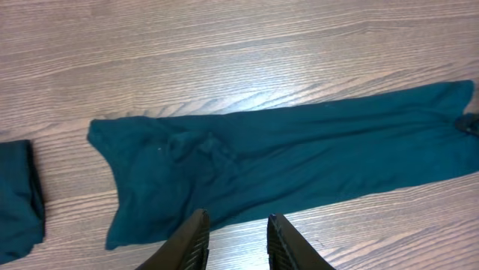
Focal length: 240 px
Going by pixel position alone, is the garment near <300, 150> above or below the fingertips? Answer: Above.
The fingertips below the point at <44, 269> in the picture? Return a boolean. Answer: False.
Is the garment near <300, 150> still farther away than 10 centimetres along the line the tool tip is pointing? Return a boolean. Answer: True
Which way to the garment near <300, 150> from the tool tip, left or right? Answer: Right.
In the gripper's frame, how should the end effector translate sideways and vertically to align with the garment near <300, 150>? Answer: Right: 10.3 centimetres; down: 13.3 centimetres.
